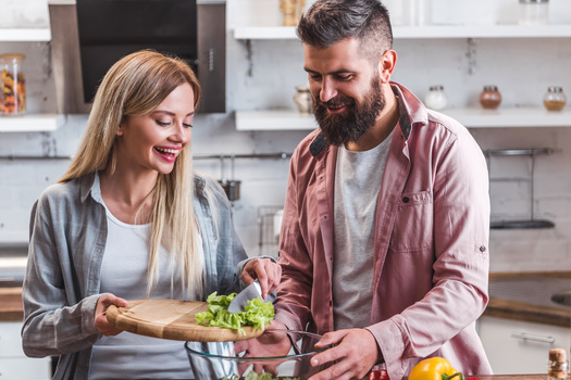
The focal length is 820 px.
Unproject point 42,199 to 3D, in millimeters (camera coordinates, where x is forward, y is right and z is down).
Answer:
(1984, -590, 22)

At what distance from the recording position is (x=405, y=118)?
6.26 ft

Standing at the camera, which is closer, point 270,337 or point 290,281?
point 270,337

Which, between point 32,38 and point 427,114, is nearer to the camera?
point 427,114

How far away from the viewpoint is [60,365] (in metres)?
1.97

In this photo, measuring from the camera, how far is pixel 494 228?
3.60 m

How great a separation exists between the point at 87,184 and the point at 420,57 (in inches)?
81.4

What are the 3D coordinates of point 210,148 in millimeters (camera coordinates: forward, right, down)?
(3686, -338, -189)

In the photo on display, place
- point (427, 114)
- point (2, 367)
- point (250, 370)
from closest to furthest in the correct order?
point (250, 370) → point (427, 114) → point (2, 367)

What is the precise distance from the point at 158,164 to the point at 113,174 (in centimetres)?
16

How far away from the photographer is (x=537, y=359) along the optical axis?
10.1 feet

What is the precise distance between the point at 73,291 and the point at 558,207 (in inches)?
99.3

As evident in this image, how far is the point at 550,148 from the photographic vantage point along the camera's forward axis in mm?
3729

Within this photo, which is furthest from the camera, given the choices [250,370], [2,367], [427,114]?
[2,367]

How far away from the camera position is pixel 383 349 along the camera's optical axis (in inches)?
64.9

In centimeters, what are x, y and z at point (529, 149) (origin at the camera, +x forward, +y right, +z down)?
(371, 110, -18)

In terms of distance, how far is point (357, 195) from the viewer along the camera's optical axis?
198 centimetres

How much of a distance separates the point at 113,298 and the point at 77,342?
0.18 metres

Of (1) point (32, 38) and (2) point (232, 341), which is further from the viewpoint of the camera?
(1) point (32, 38)

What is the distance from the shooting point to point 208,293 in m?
2.02

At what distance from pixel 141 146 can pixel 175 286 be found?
349mm

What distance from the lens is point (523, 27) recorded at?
3.33m

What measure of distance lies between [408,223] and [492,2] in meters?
2.09
